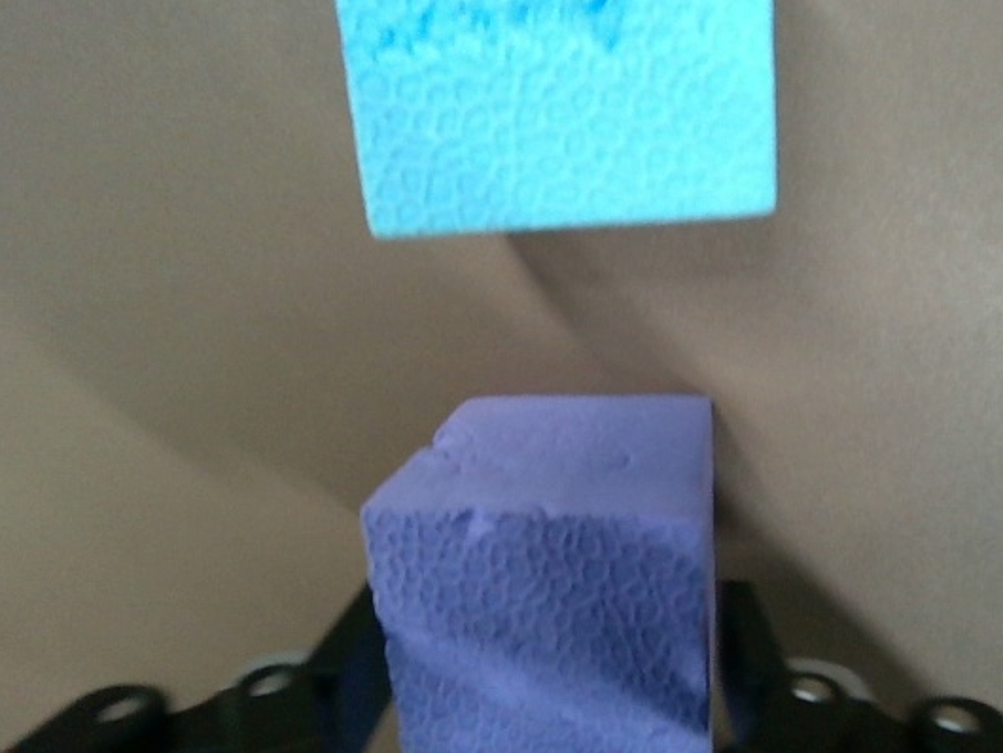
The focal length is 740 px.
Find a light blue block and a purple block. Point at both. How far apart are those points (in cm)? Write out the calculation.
Light blue block: pixel (561, 53), depth ≈ 9.7 cm
Purple block: pixel (540, 542), depth ≈ 11.8 cm
Gap across the image ≈ 7.0 cm
Depth gap = 11.8 − 9.7 = 2.1 cm
Total distance = √(gap across the image² + depth gap²) = √(7.0² + 2.1²) = 7.3 cm
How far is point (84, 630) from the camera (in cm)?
21.9
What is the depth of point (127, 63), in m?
0.17
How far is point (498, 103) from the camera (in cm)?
10.0
